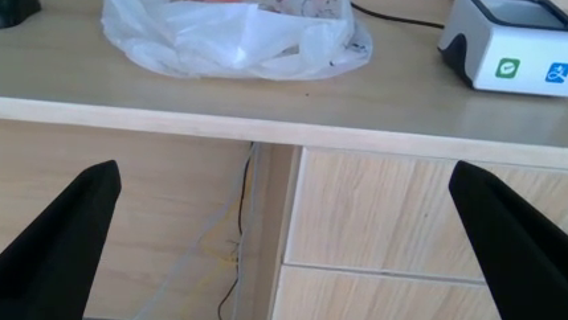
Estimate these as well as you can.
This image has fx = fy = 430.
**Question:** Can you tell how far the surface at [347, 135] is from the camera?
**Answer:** The camera is 31.7 centimeters from the surface at [347, 135].

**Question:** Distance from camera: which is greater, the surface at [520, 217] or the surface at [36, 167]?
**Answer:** The more distant is the surface at [36, 167].

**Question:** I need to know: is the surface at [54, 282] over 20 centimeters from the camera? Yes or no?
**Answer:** No.

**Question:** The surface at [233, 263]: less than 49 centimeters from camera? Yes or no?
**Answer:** No.

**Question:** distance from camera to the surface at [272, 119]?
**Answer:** 31.3 centimeters or so.

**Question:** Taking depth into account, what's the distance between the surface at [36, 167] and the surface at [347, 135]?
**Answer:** I get 81.5 centimeters.

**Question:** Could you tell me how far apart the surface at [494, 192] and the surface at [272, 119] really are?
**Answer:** I'd say 20.9 centimeters.

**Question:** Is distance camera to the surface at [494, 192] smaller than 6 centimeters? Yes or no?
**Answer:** No.

